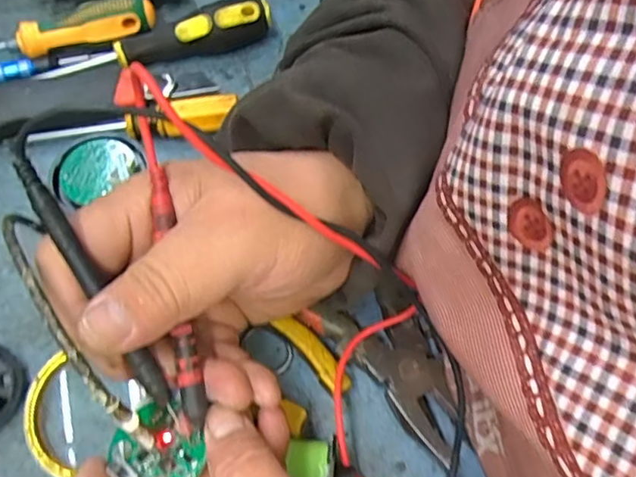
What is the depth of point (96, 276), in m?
0.205
